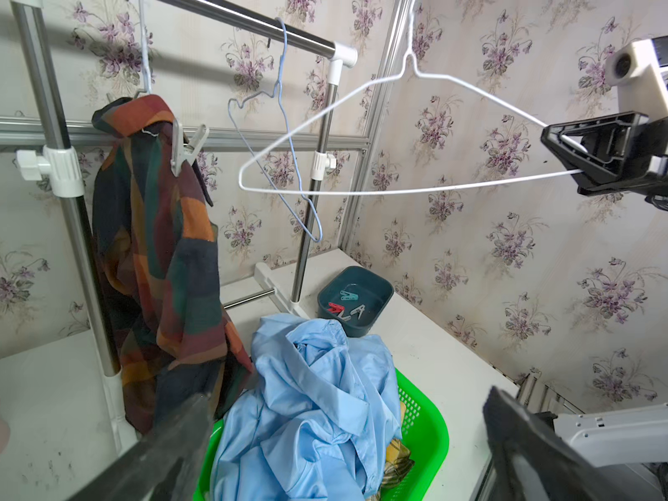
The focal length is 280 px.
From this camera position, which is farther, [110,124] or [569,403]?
[569,403]

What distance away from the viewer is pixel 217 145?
23.31 inches

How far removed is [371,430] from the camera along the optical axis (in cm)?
41.3

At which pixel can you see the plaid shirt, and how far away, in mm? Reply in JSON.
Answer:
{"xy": [162, 259], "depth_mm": 342}

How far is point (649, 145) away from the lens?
0.254m

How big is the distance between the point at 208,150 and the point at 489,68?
71.2cm

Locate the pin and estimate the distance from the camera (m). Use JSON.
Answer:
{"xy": [185, 148], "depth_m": 0.311}

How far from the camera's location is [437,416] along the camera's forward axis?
500mm

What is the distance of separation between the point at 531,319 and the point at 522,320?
24 mm

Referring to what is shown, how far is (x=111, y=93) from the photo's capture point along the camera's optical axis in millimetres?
487

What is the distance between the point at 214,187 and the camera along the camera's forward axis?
0.690 metres

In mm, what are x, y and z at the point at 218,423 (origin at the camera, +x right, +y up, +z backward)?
(-164, -233, -418)

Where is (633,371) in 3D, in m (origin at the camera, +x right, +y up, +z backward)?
(0.689, -0.261, -0.609)

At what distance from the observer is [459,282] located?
0.862m

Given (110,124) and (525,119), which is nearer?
(110,124)

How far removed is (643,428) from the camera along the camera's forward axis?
38.0 centimetres

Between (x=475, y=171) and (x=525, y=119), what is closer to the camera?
(x=525, y=119)

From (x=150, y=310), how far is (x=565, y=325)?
890mm

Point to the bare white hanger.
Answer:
(388, 193)

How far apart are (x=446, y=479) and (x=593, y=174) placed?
528 mm
